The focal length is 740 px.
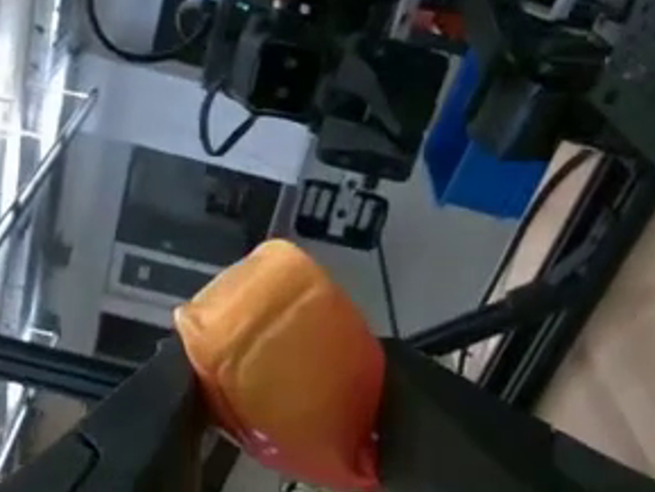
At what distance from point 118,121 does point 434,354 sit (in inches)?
202.07

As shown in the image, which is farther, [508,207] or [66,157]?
[66,157]

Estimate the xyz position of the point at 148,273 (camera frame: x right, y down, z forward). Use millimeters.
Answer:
(-1385, 208, 5491)

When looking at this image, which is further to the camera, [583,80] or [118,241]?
[118,241]

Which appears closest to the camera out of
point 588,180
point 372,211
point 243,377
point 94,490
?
point 94,490

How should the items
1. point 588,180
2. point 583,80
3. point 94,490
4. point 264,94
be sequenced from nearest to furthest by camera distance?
point 94,490 → point 264,94 → point 583,80 → point 588,180

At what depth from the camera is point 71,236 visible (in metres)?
5.430

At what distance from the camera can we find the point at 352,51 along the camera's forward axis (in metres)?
0.415

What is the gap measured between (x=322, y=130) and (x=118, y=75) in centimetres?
530.6

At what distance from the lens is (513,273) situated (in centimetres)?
79.9

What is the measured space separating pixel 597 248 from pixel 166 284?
5.113 meters

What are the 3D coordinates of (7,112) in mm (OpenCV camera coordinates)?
(-2252, -948, 4864)

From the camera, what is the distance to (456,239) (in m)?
3.536

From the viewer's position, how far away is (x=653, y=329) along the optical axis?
56.7 centimetres

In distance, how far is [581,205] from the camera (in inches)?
25.82

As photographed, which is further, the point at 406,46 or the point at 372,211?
the point at 372,211

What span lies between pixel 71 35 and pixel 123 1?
474mm

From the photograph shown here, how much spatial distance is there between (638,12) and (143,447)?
0.417 m

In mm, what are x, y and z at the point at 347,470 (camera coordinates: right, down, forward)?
(2, 30, 99)

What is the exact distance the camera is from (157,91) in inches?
213.02

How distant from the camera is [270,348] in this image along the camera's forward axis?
91mm

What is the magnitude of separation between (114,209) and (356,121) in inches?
208.45

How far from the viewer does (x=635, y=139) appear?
38.8cm
